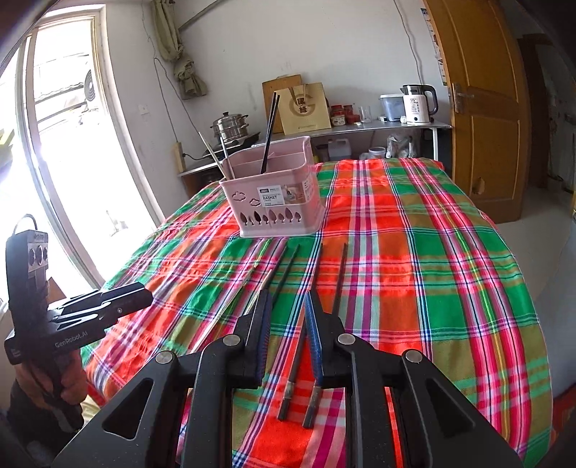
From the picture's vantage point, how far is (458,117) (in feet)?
2.700

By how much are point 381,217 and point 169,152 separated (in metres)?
1.581

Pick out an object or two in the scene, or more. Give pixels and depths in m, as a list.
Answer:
- basket (275, 196): 0.332 m
- loose chopsticks (284, 273): 0.287 m

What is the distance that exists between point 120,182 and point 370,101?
1.913m

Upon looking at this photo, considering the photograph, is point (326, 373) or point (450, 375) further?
point (450, 375)

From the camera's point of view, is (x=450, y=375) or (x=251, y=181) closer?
(x=450, y=375)

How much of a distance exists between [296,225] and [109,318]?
0.290 meters

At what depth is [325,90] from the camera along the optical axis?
4.362 feet

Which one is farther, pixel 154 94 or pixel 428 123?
pixel 154 94

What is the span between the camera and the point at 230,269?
1.077 feet

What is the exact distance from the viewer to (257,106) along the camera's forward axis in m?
1.524

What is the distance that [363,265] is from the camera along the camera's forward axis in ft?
0.872

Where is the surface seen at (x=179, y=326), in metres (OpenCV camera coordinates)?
(-0.140, 0.111, 0.252)

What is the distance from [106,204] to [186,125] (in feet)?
8.567

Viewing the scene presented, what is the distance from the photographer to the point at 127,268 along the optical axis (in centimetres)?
41.7

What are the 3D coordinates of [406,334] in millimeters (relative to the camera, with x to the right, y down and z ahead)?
(114, 88, 174)

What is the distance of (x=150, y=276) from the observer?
374 millimetres

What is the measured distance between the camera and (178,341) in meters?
0.232
